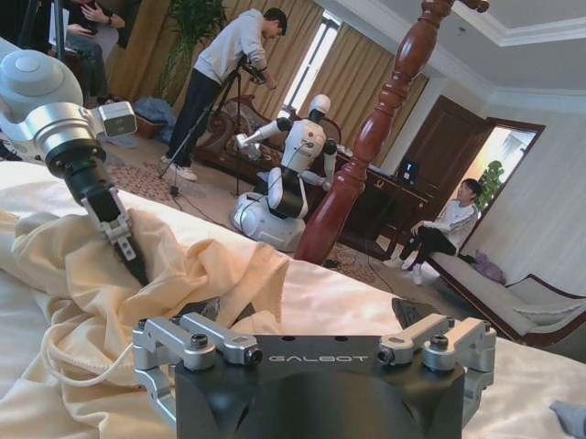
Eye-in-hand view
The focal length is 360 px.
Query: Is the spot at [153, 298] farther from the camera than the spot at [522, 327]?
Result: No
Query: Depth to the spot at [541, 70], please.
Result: 12.1 ft
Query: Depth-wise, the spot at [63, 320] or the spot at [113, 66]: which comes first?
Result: The spot at [63, 320]
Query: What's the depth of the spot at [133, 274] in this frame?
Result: 1.3 ft
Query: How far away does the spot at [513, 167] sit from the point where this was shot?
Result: 13.7 ft
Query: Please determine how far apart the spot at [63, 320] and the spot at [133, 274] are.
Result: 0.3 ft
